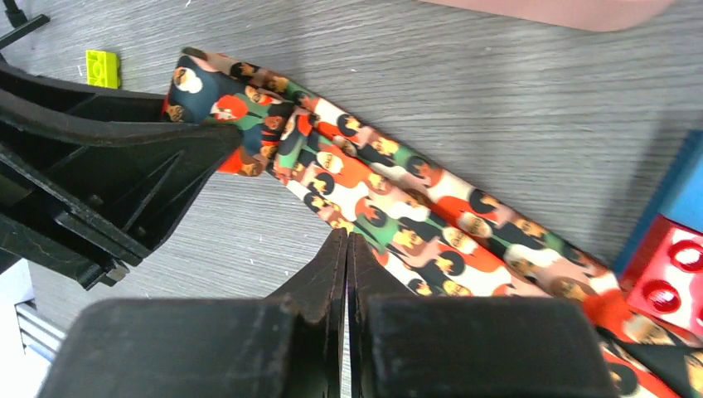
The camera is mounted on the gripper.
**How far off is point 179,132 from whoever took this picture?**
about 16.8 centimetres

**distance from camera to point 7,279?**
about 57.1 centimetres

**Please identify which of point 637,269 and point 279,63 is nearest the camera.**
point 637,269

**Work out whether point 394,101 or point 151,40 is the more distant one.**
point 151,40

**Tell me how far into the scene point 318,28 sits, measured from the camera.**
about 21.3 centimetres

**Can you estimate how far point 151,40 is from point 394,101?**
about 22.6 centimetres

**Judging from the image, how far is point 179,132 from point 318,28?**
about 10.4 centimetres

